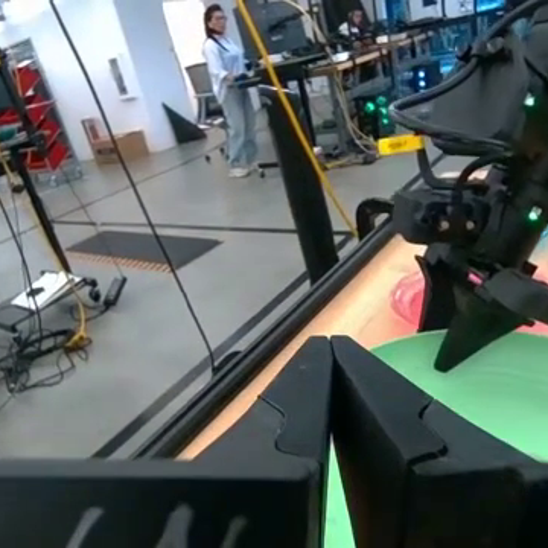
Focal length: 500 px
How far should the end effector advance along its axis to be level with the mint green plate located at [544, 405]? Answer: 19.0 cm
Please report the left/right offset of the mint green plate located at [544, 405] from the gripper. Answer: 16.4 cm to the right
